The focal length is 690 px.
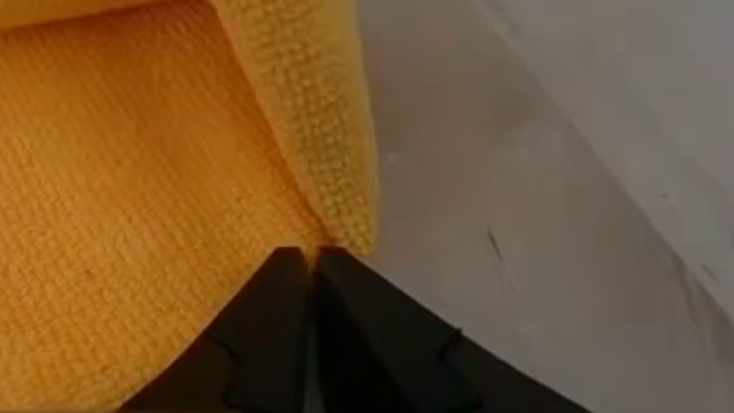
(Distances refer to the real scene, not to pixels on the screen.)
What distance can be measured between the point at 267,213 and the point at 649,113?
0.229 ft

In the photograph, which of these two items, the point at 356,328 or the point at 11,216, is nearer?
the point at 356,328

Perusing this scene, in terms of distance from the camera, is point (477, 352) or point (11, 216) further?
point (11, 216)

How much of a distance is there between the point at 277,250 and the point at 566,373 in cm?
4.6

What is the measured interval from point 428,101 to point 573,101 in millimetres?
26

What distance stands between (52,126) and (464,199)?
0.254 ft

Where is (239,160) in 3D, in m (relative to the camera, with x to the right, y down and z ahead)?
(-0.023, -0.008, 0.120)

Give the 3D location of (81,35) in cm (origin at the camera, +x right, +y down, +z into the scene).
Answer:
(-5.9, -3.5, 13.4)

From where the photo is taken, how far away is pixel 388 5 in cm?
14.1

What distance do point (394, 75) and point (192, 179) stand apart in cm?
4.3

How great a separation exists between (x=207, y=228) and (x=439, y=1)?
0.222 feet

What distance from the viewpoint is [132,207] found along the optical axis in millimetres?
116

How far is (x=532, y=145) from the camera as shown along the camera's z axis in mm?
125

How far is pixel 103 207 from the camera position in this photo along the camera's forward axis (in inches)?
4.55

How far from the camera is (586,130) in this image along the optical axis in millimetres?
127

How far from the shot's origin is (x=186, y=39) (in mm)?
132

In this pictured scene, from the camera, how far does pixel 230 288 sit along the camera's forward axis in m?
0.110

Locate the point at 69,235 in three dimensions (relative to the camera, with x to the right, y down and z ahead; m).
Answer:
(-0.051, 0.005, 0.113)

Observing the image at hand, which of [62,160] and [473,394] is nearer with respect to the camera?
[473,394]

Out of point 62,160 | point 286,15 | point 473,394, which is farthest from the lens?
point 62,160

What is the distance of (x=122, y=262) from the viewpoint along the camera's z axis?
11.1cm

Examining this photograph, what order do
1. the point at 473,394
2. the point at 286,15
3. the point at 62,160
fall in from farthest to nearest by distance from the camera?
the point at 62,160, the point at 286,15, the point at 473,394

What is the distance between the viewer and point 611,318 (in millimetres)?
111
